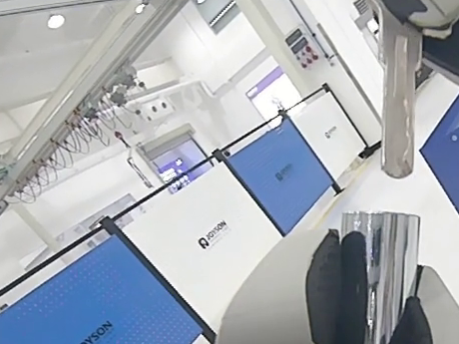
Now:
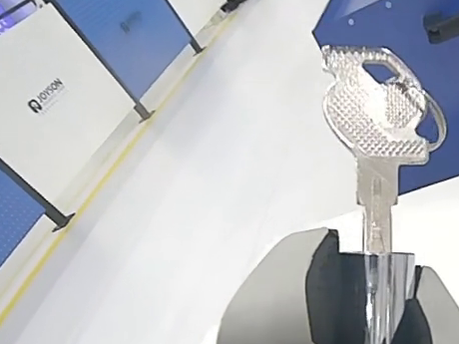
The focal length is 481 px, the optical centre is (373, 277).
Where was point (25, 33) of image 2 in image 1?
[201, 185]
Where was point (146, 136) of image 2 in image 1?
hidden
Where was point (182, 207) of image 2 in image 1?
hidden
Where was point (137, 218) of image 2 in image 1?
hidden
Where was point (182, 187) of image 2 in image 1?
hidden
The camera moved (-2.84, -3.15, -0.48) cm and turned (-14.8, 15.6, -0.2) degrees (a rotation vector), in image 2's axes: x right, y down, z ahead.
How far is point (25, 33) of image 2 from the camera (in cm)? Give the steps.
Match in image 1: (201, 185)
Lens distortion: too large to triangulate
Depth by eye ≈ 323.0 cm
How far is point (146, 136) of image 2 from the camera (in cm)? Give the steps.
Match in image 1: hidden, so can't triangulate
Depth by eye ≈ 379.2 cm
